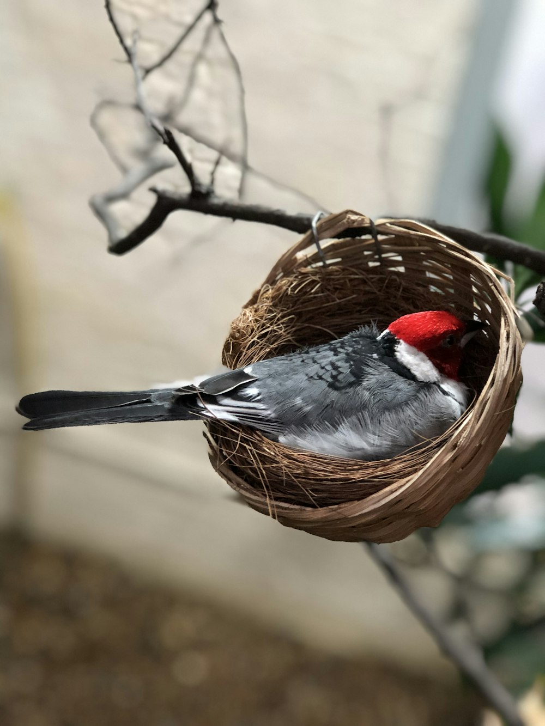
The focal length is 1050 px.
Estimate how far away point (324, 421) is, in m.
0.394
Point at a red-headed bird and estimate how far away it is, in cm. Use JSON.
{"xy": [308, 390], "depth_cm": 39.5}
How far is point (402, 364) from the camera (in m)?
0.418
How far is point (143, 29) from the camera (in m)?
0.473
